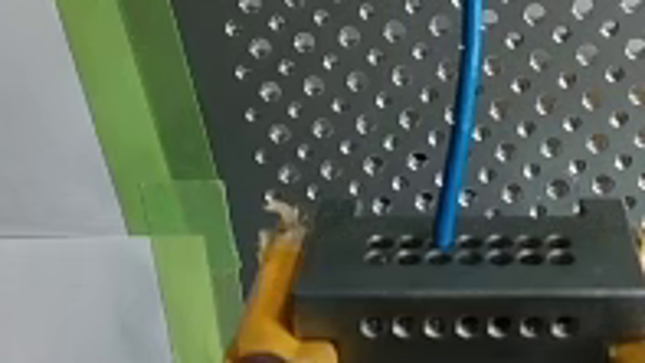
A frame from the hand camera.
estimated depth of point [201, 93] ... 0.45 m.
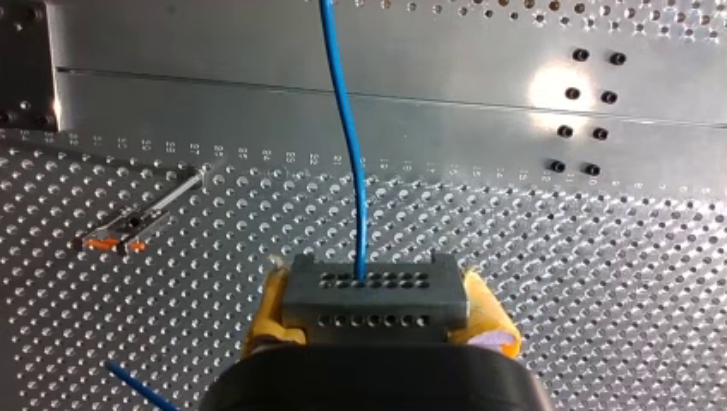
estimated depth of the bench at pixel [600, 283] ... 0.48 m.
